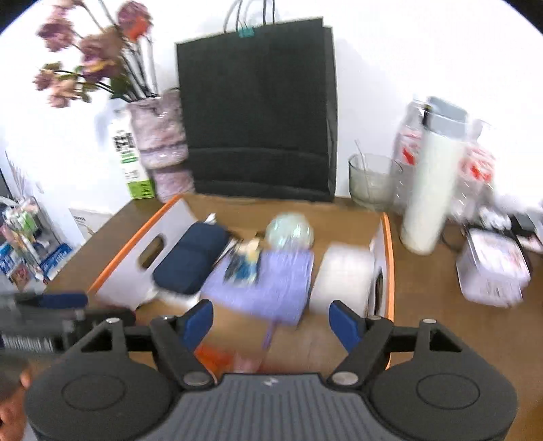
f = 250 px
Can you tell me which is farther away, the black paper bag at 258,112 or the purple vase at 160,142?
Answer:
It would be the purple vase.
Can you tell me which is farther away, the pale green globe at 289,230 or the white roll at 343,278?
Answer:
It would be the pale green globe.
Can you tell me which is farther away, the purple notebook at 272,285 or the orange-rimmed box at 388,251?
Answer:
It would be the purple notebook.
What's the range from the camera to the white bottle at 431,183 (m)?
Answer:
It's about 0.271 meters away.
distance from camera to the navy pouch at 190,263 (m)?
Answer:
Maybe 0.310 meters.
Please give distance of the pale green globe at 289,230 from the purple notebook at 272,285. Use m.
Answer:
Approximately 0.071 meters.
